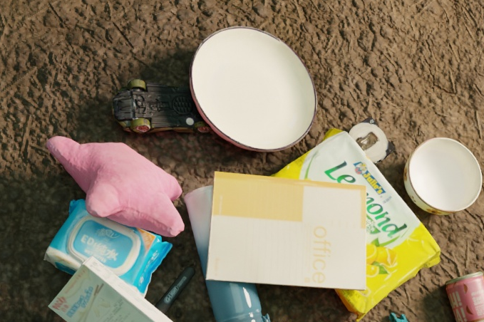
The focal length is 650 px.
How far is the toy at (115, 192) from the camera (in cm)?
82.9
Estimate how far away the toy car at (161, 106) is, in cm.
91.0
